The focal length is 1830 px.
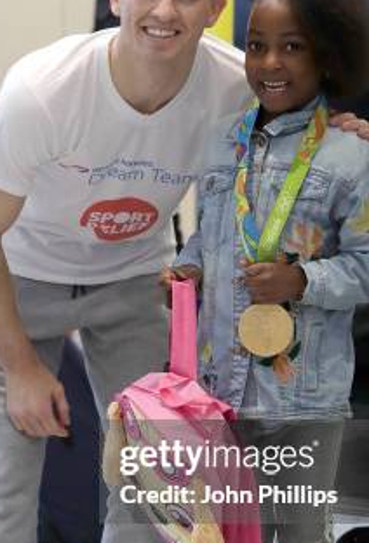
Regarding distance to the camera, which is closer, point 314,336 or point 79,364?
point 314,336

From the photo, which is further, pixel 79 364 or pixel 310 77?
pixel 79 364

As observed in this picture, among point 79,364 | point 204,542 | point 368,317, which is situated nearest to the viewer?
point 204,542

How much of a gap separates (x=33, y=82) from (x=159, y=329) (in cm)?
51

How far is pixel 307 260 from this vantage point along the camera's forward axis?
268 centimetres

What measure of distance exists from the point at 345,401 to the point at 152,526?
0.40 m

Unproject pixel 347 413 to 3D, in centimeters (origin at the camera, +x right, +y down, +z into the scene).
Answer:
(24, 21, 274)

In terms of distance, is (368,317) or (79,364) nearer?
(368,317)

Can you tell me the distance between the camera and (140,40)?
2.75 metres

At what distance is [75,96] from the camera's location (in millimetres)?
2782

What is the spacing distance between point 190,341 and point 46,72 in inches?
19.2

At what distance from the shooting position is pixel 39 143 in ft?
9.09

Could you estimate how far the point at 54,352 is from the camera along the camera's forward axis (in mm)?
3095

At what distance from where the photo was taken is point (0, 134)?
2.77m

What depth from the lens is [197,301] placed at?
2754 mm

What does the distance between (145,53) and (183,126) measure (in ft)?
0.52

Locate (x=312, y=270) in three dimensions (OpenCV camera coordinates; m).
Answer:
(0.18, 0.00, 2.61)

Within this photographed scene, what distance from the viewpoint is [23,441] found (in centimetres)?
297

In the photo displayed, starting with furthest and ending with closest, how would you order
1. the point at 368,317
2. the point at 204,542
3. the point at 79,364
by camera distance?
the point at 79,364 > the point at 368,317 > the point at 204,542

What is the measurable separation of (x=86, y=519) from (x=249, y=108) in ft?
4.50

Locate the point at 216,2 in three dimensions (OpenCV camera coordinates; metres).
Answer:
(0.05, -0.42, 2.83)

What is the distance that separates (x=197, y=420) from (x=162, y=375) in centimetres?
12

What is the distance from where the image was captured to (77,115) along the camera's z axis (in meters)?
2.79
